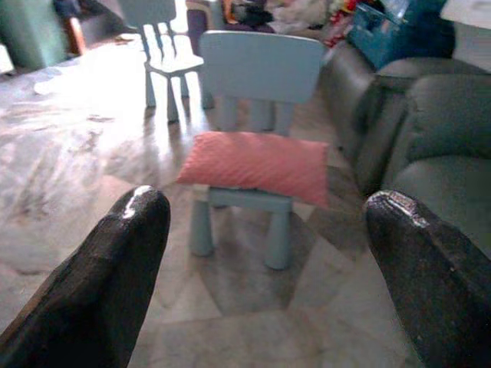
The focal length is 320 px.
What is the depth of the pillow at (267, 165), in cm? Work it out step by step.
Physical span ≈ 38.3 cm
Opposite edges: (191, 152), (326, 175)
Span in the image = √((326 - 191)² + (175 - 152)²) = 137 px
Depth = focal length · physical span / span in the image = 320 · 38.3 / 137 = 89.5 cm
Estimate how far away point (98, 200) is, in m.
1.209
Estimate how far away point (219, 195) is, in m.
0.853
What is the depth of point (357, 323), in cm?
87.1
